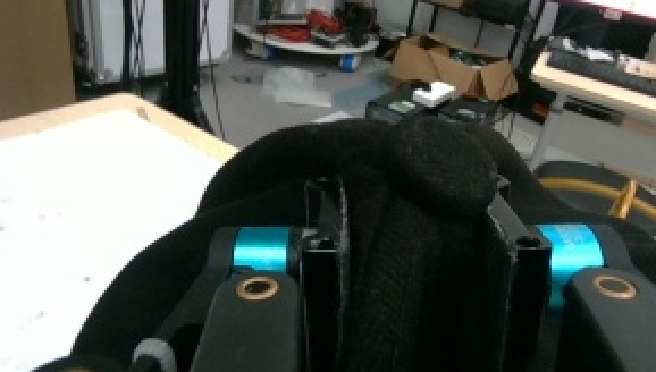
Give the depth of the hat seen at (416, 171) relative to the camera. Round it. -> 4 in.
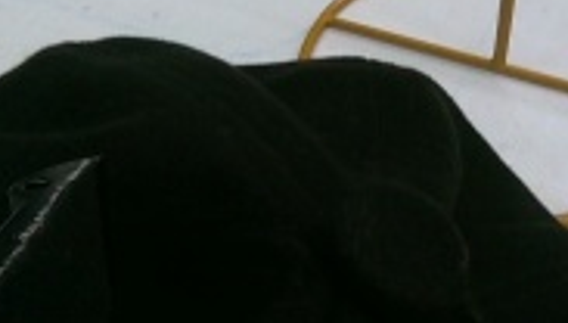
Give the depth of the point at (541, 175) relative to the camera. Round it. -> 9 in.
